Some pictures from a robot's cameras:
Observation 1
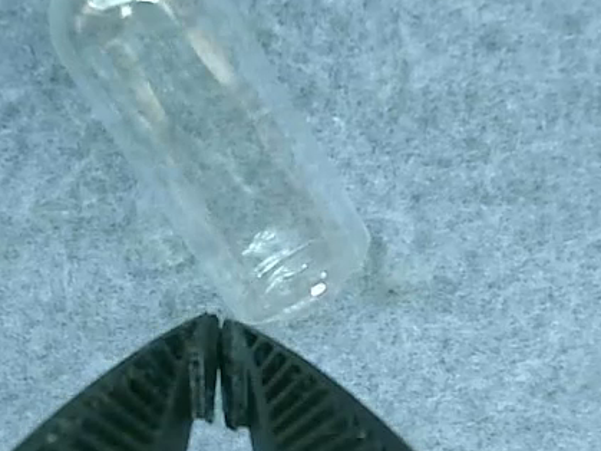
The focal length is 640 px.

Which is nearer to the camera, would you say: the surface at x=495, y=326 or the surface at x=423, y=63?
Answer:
the surface at x=423, y=63
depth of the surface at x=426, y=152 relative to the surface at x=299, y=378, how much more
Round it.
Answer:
3 inches
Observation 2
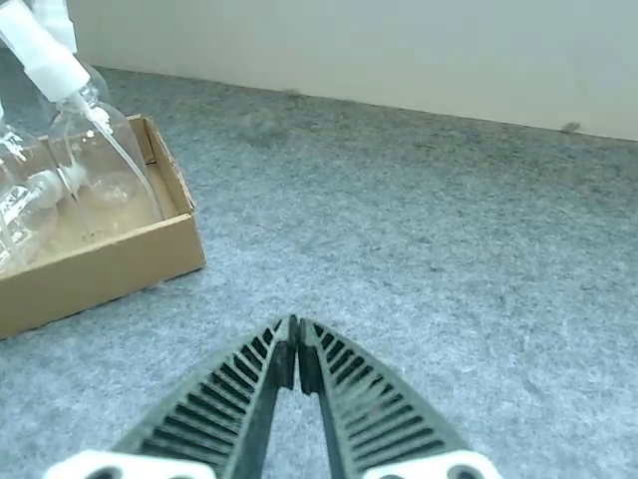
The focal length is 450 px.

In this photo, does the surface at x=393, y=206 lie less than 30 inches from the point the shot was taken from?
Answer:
yes
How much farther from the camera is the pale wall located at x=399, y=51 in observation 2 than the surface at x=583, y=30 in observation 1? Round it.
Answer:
9 inches
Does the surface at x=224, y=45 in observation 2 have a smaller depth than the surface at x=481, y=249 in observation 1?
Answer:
no
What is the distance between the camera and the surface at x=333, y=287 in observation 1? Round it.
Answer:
8 inches
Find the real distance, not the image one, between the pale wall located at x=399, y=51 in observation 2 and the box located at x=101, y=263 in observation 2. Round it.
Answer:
12 inches
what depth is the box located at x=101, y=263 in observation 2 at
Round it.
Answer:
9 inches
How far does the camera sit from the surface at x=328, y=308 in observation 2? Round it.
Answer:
10 inches
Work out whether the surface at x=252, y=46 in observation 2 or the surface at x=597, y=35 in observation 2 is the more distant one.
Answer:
the surface at x=252, y=46 in observation 2
